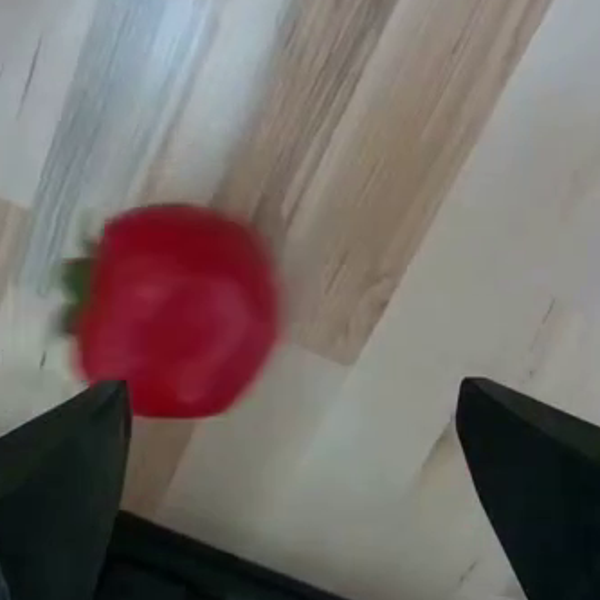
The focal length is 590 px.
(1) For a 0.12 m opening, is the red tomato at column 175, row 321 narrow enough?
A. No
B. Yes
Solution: B
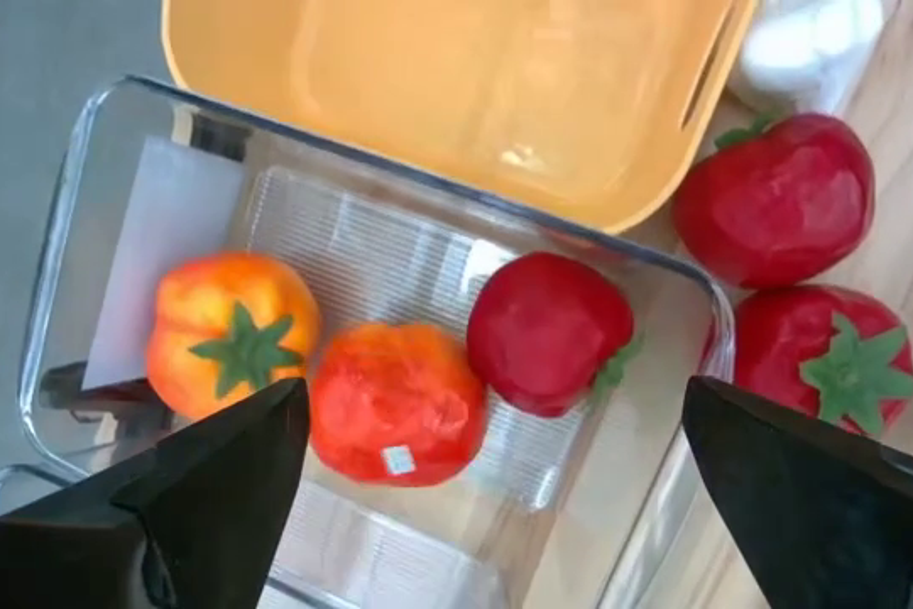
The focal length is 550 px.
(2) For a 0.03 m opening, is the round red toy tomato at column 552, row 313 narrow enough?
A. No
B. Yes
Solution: A
